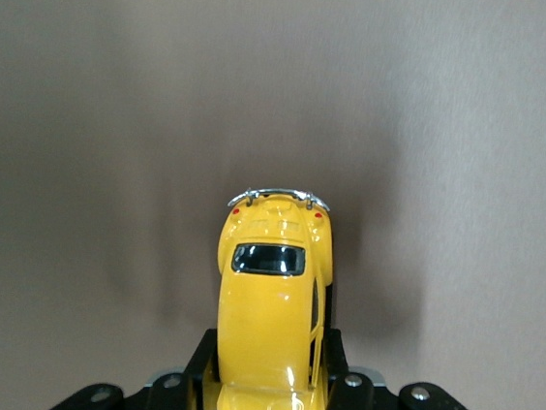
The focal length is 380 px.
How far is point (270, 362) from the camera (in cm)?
12.9
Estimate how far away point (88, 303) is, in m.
0.182
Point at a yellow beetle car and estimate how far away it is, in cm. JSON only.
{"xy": [274, 252], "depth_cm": 13.3}
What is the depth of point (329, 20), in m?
0.147
